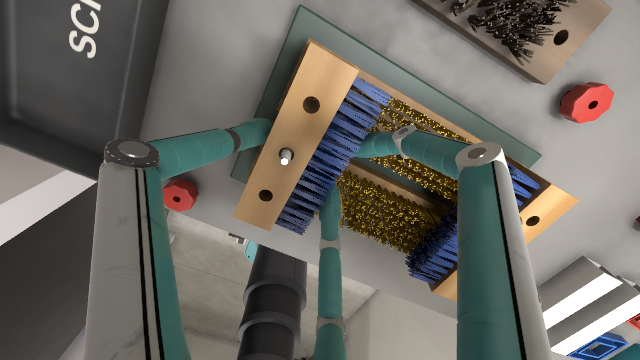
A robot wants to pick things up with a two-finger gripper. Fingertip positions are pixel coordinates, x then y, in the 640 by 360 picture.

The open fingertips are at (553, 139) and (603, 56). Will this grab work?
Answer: Yes

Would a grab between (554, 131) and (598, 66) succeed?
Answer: Yes

